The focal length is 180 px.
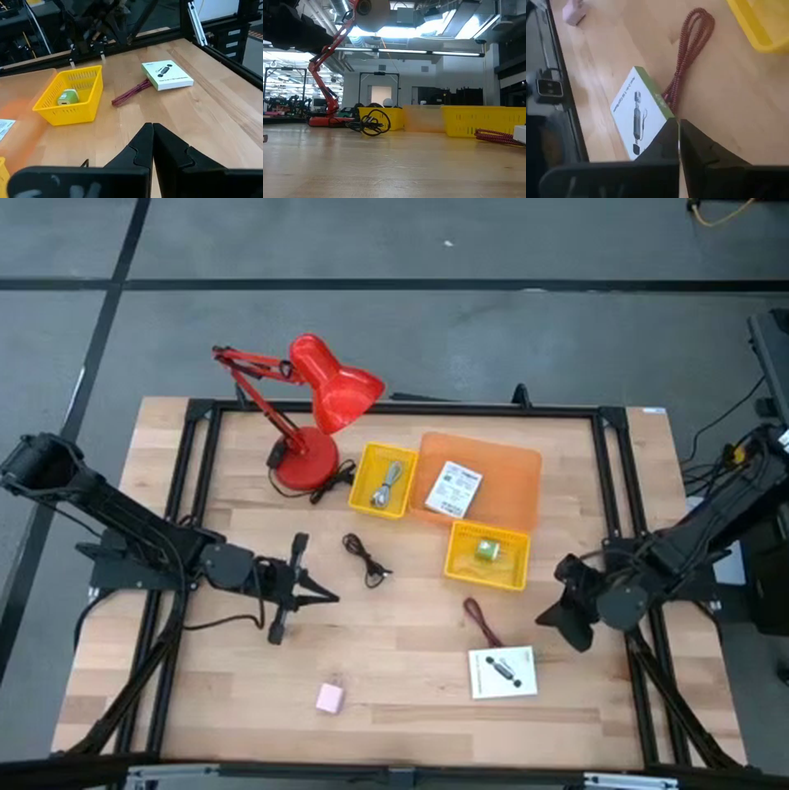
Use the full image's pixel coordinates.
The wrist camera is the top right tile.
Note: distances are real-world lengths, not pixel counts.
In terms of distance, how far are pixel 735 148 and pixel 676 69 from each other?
0.380 feet

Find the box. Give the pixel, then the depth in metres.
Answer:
(638, 110), 0.217 metres

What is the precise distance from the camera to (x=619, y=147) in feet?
0.906

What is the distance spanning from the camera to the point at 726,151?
2.50 inches

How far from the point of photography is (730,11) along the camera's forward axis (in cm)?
18.9

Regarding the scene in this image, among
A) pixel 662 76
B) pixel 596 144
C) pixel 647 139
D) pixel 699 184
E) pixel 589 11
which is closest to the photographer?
pixel 699 184

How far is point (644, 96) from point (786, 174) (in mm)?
182

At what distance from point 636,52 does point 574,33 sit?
0.249 meters

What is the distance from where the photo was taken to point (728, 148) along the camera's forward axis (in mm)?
171

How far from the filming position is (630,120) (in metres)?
0.224

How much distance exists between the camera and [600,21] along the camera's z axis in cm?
36.8

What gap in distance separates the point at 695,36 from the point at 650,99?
8.9 centimetres

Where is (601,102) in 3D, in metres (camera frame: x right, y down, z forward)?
(-0.099, 0.005, 0.324)

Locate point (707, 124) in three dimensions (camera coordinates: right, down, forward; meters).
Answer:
(0.054, 0.028, 0.188)

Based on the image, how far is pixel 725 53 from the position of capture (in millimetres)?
187

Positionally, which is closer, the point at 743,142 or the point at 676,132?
the point at 676,132

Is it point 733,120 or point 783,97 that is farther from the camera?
point 733,120

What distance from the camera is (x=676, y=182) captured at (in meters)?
0.037
